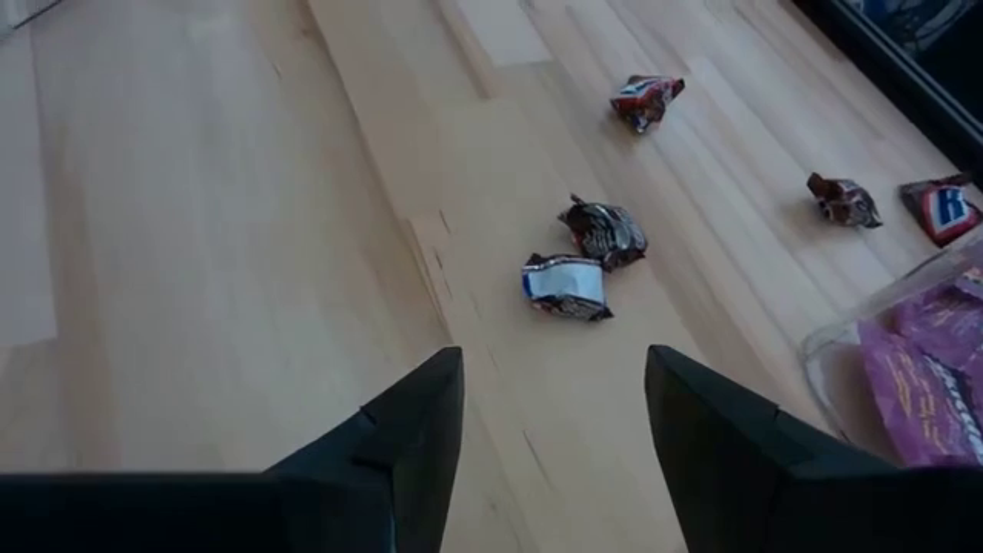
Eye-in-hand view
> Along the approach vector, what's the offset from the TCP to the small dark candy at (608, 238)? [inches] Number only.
5.0
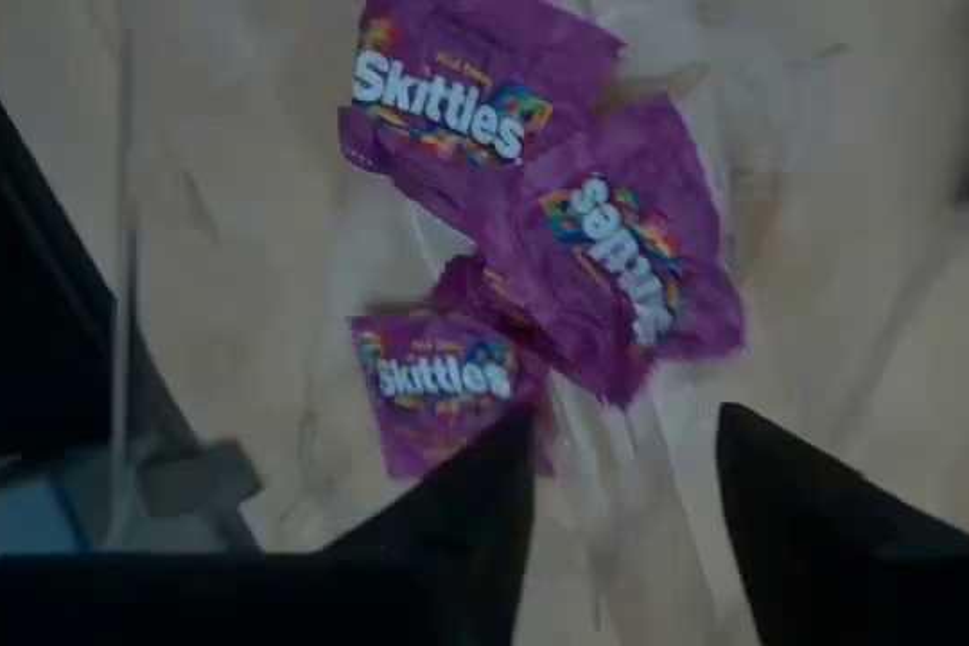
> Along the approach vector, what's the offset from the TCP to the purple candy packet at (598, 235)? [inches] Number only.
3.0
